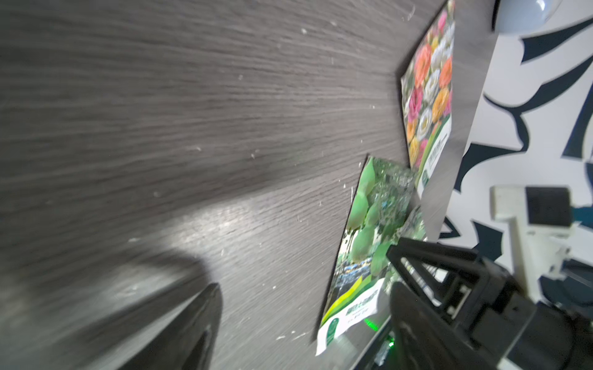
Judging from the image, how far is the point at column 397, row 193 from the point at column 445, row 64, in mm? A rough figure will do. 134 millimeters
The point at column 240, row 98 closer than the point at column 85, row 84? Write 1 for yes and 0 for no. 0
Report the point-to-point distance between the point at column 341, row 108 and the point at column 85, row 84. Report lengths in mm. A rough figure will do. 109 millimeters
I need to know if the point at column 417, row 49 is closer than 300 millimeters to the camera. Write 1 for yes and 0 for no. 1
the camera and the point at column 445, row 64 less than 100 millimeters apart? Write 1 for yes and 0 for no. 0
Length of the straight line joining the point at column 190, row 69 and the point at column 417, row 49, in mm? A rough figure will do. 175 millimeters
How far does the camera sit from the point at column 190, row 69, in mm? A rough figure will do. 69 millimeters
